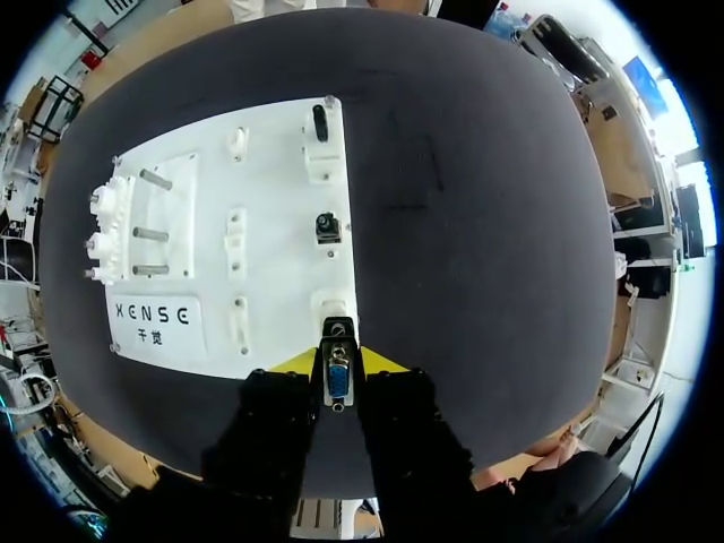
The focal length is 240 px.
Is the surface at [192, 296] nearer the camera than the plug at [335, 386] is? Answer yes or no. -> No.
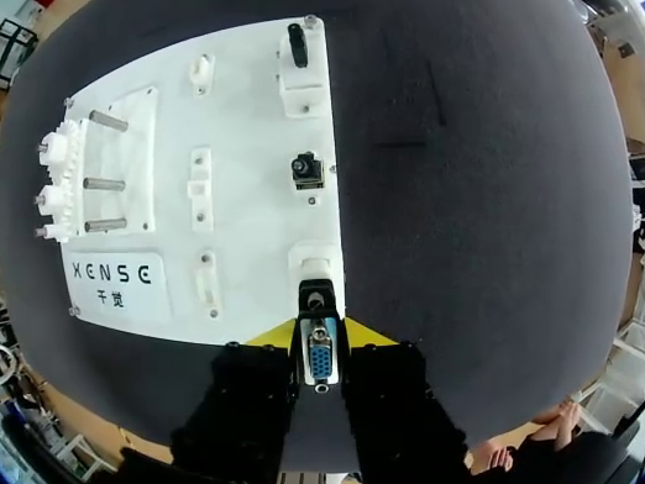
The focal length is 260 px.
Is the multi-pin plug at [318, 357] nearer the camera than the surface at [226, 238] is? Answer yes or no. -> Yes.
